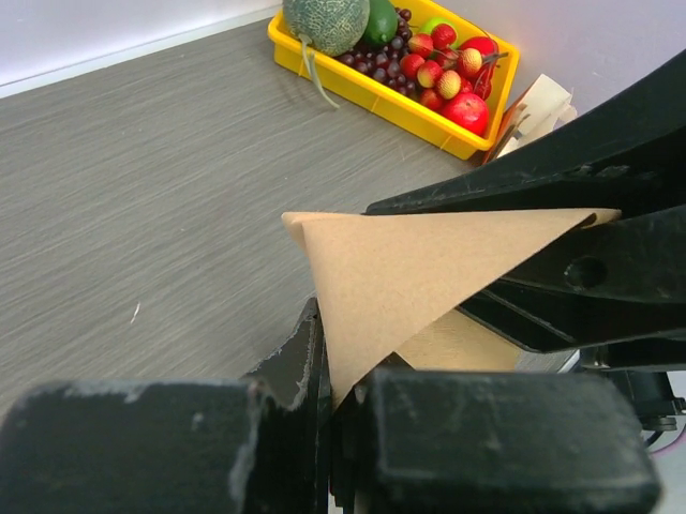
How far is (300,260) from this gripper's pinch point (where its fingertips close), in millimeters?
395

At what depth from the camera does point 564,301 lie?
0.436 feet

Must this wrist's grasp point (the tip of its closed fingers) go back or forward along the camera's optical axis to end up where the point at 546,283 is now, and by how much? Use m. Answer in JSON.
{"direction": "back", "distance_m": 0.040}

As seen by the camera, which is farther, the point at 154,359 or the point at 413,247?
the point at 154,359

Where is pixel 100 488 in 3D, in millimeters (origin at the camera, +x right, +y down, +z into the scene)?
(-16, 15, 28)

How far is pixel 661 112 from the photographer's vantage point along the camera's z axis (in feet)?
0.311

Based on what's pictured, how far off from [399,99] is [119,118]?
15.03 inches

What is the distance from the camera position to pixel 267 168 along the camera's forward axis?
0.578 meters

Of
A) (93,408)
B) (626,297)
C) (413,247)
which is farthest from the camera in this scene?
(413,247)

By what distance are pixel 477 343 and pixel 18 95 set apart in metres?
0.636

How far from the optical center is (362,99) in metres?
0.639

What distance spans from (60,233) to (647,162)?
0.546 metres

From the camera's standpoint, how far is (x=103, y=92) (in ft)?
1.828

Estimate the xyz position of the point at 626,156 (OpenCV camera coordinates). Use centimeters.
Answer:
(6.8, -2.5, 10.0)

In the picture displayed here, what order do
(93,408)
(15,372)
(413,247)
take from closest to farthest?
1. (93,408)
2. (413,247)
3. (15,372)

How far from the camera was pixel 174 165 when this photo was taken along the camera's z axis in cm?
54.4

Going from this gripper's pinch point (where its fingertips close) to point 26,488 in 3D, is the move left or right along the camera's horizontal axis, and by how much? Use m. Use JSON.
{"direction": "left", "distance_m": 0.018}

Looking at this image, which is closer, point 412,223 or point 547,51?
point 412,223

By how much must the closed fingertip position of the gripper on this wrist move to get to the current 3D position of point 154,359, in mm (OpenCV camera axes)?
(-201, 90, 303)

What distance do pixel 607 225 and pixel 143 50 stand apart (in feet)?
2.219

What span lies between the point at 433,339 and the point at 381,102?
1.793ft

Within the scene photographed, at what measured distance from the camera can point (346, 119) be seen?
0.647m

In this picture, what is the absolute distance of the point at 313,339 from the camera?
0.103 meters

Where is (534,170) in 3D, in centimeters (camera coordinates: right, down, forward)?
(5.4, -2.5, 11.8)

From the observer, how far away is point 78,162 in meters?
0.512

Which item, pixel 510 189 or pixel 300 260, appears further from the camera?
pixel 300 260

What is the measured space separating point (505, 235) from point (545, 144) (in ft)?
0.105
